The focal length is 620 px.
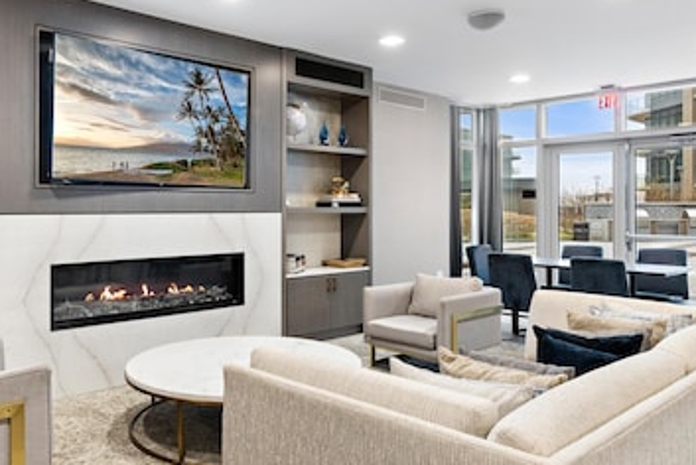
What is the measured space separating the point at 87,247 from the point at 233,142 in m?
1.50

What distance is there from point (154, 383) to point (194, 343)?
0.82 metres

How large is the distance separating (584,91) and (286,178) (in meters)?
4.08

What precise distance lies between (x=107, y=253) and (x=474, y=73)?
14.0ft

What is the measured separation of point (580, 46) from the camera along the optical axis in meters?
5.58

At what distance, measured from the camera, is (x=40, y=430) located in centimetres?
241

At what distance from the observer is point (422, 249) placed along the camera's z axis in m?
7.64

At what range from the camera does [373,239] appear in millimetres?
6768

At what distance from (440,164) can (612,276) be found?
109 inches

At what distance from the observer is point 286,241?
18.9 ft

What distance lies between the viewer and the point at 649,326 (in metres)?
2.97

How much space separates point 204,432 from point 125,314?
4.31 feet

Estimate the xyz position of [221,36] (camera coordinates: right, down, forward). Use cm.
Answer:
(-104, -160, 491)

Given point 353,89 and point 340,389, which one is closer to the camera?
point 340,389

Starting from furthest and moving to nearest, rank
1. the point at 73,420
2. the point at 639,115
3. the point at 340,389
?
the point at 639,115 → the point at 73,420 → the point at 340,389

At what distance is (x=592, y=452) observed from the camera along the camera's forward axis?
144 centimetres

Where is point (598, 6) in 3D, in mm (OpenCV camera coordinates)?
(1728, -1585, 4480)

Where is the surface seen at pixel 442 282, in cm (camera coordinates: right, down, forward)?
(73, 39, 506)

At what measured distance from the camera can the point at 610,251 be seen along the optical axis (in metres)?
8.17

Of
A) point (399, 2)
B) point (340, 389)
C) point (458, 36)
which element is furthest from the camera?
point (458, 36)

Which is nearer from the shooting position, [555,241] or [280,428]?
[280,428]

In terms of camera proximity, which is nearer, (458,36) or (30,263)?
(30,263)

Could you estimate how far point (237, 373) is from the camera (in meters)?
2.02
